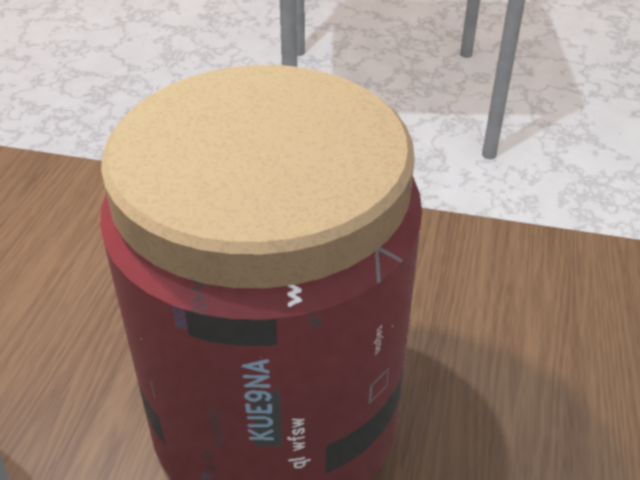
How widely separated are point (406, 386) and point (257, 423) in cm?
9.7

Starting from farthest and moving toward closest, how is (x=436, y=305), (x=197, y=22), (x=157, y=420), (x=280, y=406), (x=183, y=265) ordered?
(x=197, y=22)
(x=436, y=305)
(x=157, y=420)
(x=280, y=406)
(x=183, y=265)

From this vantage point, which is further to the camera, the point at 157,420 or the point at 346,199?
the point at 157,420

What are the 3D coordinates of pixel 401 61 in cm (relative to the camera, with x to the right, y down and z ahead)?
(18.3, -40.1, 180.7)

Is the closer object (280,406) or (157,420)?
(280,406)

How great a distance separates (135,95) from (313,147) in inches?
61.72

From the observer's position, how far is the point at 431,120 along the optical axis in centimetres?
163.5

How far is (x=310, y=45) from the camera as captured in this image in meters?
1.86

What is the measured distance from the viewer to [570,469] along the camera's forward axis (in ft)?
0.91

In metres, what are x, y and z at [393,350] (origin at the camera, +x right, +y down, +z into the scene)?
(0.021, 0.032, 0.231)

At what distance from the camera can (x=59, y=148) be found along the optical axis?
1561mm

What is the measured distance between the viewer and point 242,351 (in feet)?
0.65

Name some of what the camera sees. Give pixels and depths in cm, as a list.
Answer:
- jar (264,271): 18.5 cm

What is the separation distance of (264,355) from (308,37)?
69.27 inches

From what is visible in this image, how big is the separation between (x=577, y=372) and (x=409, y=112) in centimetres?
138.7

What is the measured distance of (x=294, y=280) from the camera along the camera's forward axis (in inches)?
7.44

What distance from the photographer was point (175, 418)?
23.2 cm

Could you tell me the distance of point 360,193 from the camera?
195 millimetres
